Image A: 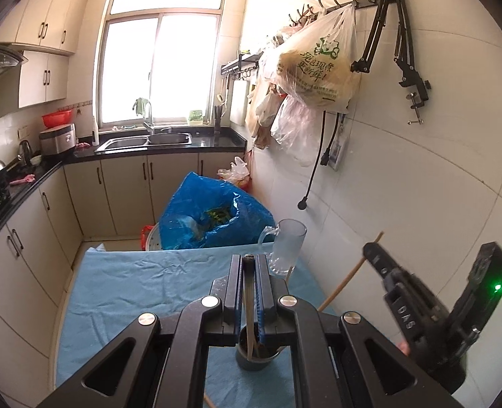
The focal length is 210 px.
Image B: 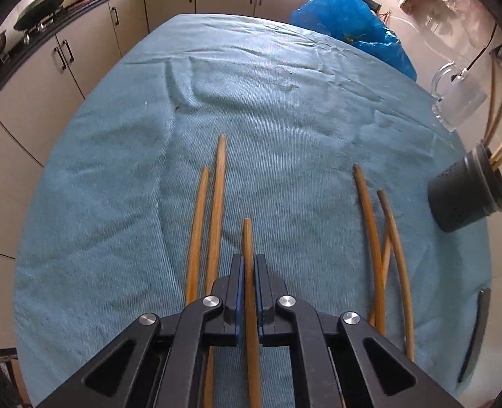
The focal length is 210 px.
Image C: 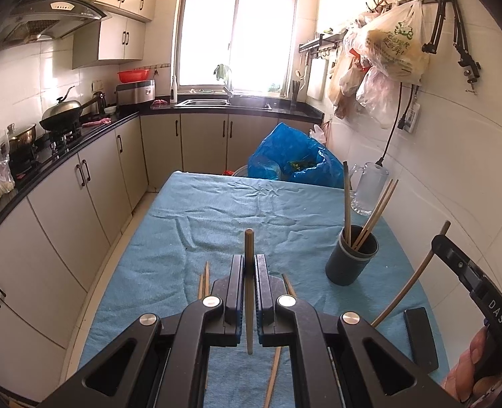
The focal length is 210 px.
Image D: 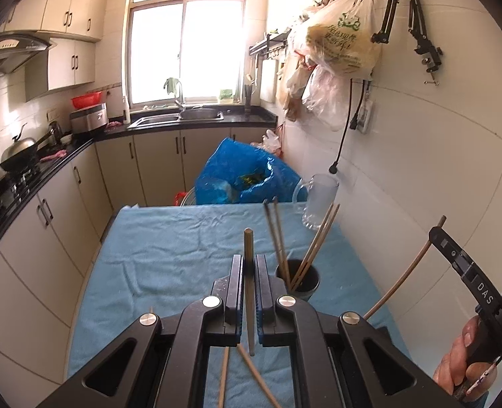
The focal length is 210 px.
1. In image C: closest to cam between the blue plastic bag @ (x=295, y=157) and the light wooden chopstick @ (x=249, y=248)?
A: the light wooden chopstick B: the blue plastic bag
A
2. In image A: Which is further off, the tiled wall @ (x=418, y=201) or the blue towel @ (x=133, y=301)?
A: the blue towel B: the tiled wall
A
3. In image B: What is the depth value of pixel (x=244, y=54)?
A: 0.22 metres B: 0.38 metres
A
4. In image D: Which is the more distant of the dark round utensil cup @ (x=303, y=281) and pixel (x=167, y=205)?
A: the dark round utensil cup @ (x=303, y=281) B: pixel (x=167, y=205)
B
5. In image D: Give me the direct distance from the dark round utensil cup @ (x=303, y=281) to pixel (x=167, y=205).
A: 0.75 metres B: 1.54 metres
B
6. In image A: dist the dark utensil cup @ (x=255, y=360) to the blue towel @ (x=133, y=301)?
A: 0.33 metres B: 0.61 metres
A
